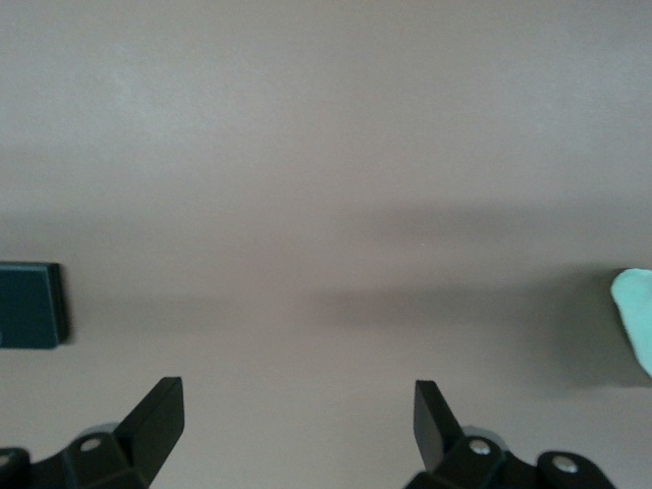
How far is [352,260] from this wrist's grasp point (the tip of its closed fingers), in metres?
0.22

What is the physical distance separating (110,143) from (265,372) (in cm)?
26.0

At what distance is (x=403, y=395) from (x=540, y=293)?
0.556ft

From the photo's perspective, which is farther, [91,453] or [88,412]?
[88,412]

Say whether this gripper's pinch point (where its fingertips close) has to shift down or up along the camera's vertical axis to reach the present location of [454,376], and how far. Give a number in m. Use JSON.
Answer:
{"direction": "down", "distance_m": 0.073}

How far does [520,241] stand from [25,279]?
46.0 cm

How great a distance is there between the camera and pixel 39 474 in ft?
0.33

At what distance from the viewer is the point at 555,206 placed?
0.36m

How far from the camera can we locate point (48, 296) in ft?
1.20

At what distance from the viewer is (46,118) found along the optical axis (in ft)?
1.12

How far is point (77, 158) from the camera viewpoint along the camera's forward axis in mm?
349

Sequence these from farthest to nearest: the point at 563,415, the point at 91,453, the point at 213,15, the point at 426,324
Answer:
1. the point at 563,415
2. the point at 426,324
3. the point at 213,15
4. the point at 91,453

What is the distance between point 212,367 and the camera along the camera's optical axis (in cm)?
39.9

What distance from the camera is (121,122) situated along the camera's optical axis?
0.34 m

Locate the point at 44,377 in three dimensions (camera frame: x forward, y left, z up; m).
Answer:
(0.401, 0.292, -0.135)

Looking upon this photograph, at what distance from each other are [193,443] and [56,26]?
1.357 ft

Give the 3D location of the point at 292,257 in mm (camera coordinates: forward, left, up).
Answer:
(371, 33, -10)

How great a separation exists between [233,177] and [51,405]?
313 millimetres

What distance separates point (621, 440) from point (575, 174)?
0.30 metres

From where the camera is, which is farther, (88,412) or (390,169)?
(88,412)

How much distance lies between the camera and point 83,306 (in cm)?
38.3

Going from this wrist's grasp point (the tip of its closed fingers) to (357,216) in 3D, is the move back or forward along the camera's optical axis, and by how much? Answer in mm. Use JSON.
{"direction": "forward", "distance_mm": 198}

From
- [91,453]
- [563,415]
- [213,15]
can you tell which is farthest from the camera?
[563,415]

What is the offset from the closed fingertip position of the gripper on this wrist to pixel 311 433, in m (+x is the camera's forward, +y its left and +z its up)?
(0.254, 0.008, -0.140)

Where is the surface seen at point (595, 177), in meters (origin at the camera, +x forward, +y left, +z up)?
(0.354, -0.242, 0.062)

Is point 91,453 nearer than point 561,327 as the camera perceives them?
Yes

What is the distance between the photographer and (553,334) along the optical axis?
1.280 ft
